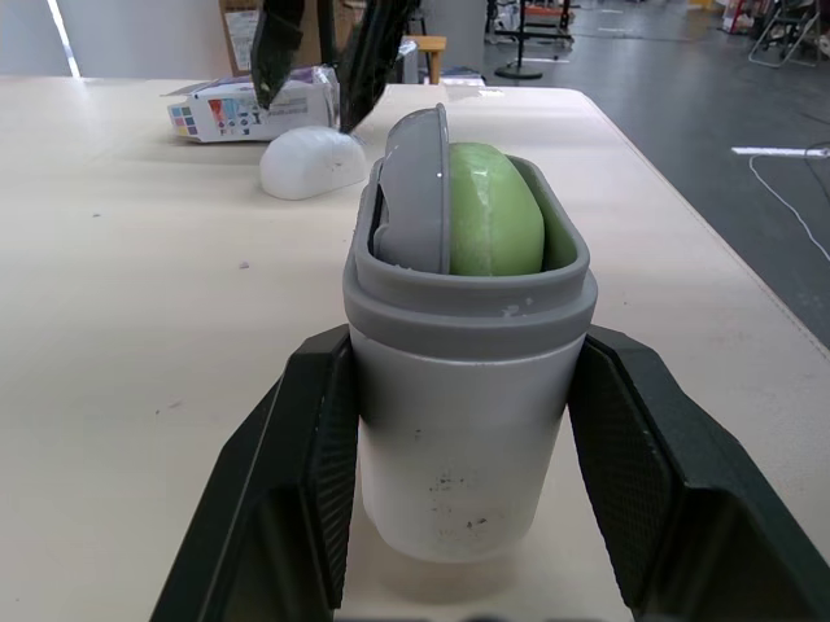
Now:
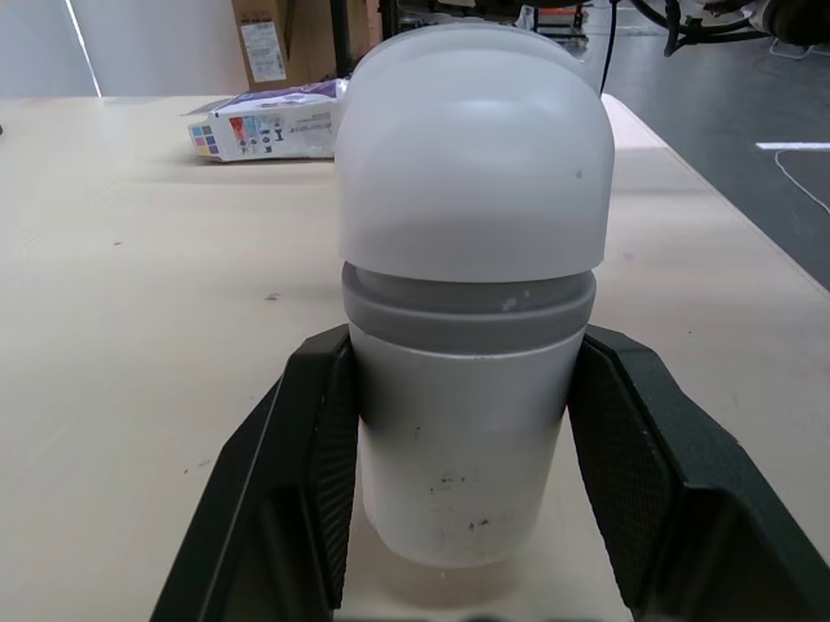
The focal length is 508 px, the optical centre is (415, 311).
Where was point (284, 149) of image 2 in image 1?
[261, 132]
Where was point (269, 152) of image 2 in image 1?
[246, 134]
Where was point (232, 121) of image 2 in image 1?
[211, 103]
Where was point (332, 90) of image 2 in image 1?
[309, 76]
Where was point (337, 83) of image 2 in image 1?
[315, 70]
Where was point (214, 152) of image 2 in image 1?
[193, 133]
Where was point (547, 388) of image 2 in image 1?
on the gripper
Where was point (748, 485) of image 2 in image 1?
on the gripper
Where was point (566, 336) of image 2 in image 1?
on the gripper
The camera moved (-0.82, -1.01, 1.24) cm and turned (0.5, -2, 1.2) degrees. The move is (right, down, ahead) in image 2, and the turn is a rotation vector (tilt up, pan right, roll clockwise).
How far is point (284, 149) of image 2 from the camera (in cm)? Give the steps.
Match in image 1: (261, 132)
Lens distortion: small
Without the rotation = (261, 132) rotated by (-0.5, 2, -1.2) degrees = (277, 142)
Parallax in x = 277 - 284 = -7 px, too small to triangulate
Depth: about 36.1 cm
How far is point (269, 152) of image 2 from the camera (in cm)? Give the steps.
Match in image 1: (246, 134)
Lens distortion: small
Without the rotation = (246, 134) rotated by (-0.5, 2, -1.2) degrees = (262, 144)
Parallax in y = 144 - 152 = -8 px, too small to triangulate
Depth: about 36.3 cm
